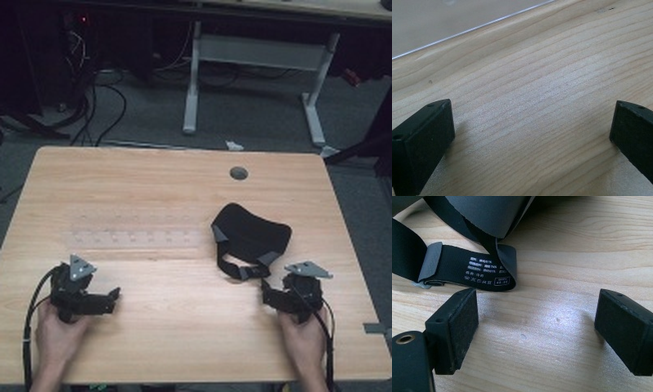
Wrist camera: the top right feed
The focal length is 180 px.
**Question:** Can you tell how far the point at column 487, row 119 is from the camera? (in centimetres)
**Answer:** 13.8 cm

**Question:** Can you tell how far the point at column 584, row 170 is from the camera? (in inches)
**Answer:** 5.1 in

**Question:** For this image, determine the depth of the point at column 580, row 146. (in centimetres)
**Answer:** 13.7 cm

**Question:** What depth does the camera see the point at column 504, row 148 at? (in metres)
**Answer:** 0.130 m

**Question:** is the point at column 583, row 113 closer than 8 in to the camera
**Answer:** yep

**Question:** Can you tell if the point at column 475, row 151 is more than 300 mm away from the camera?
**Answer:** nope

